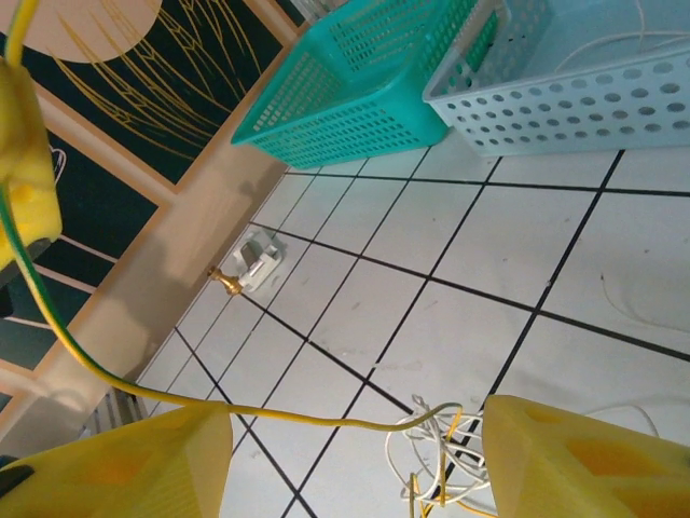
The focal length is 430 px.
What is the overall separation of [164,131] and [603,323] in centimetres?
65.2

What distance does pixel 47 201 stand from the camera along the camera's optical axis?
3.00 inches

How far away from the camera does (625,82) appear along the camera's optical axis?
0.248m

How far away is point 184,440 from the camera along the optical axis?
7.2 cm

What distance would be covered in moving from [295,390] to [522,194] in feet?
0.854

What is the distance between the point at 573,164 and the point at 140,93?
60.4 cm

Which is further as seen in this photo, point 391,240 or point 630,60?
point 391,240

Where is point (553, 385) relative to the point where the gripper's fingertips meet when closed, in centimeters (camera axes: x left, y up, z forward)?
(-12.0, -3.7, 15.4)

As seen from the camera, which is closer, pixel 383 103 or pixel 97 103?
pixel 383 103

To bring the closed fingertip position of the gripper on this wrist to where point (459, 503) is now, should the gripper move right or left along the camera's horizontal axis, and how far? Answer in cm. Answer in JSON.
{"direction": "right", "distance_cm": 6.5}

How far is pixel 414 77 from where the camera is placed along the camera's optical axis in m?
0.382

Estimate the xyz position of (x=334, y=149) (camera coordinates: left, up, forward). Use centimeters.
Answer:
(1.3, 14.5, 54.1)

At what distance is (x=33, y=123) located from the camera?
65 millimetres

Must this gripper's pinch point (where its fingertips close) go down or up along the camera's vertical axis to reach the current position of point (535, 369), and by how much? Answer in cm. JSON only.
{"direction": "down", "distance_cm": 3.0}

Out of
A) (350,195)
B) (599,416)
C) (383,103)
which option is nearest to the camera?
(599,416)

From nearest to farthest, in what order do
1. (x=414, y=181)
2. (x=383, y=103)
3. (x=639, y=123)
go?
(x=639, y=123), (x=383, y=103), (x=414, y=181)

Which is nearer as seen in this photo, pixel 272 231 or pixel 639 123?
pixel 639 123

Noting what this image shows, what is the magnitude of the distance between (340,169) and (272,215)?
0.444 feet

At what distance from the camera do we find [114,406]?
0.644 m

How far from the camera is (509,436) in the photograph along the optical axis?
78mm

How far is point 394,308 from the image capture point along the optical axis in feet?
1.208

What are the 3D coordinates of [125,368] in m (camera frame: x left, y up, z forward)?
(0.362, -0.173, 0.699)

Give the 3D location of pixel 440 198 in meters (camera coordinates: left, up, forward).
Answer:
(-0.092, 0.063, 0.408)

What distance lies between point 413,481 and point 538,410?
216 millimetres

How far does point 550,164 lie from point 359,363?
224 millimetres

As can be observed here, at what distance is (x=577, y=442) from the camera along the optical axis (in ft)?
0.229

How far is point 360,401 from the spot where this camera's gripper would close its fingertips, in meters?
0.254
